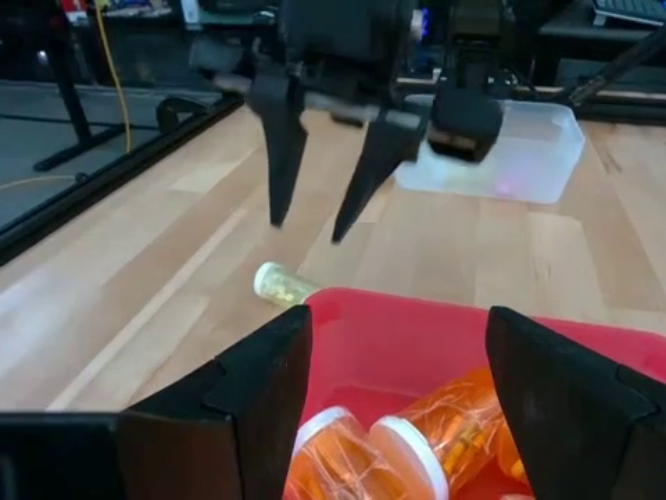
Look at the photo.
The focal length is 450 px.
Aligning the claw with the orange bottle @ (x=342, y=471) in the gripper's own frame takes 2 centimeters left and 9 centimeters down.
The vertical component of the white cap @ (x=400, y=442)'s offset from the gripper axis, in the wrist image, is 8 centimeters down.
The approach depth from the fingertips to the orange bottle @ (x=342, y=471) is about 4 centimeters.
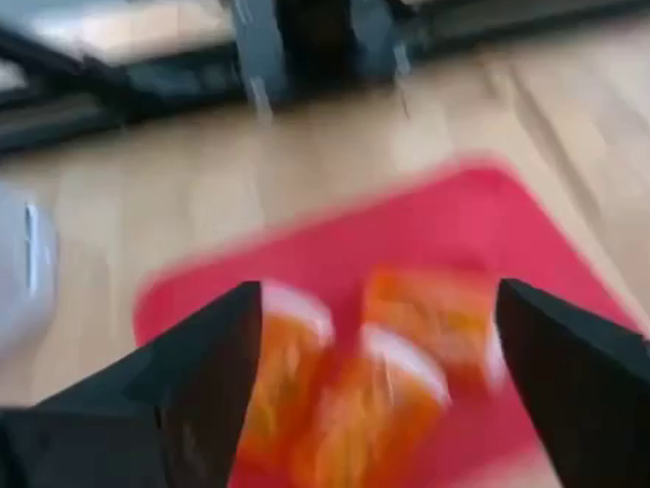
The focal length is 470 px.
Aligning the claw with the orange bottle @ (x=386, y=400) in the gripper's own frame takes 1 centimeter right and 8 centimeters down.
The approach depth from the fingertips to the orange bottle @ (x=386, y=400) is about 6 centimeters.
